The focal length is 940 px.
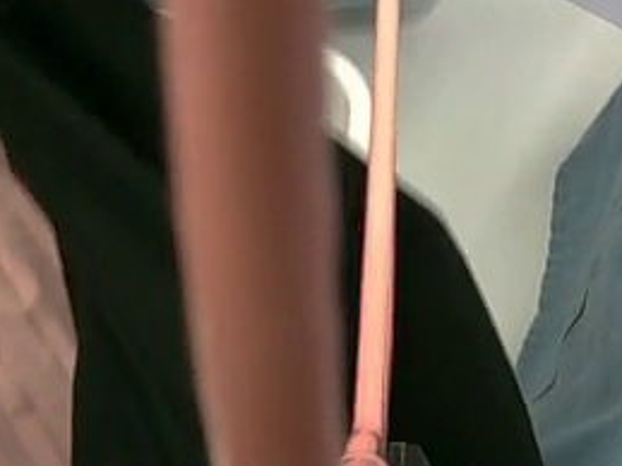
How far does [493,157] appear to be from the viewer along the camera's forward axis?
27.63 inches

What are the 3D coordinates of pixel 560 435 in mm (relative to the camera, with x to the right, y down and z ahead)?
(85, 69, 308)

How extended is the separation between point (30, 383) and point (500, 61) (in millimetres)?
485

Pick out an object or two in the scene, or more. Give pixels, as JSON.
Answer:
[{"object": "pink wire hanger", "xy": [241, 231]}]

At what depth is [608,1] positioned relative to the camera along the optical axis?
0.802 m

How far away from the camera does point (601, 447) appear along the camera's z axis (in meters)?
0.278

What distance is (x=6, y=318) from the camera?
0.400 metres

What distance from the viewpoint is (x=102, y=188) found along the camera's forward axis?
25.9 cm

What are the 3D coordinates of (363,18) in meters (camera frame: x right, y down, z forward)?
(0.041, -0.159, 0.723)

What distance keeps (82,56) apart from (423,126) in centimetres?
46.0

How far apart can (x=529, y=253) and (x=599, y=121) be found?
4.28 inches

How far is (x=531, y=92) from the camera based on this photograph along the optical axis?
2.454 feet

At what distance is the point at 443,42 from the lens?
0.766m

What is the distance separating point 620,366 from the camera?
0.289 meters
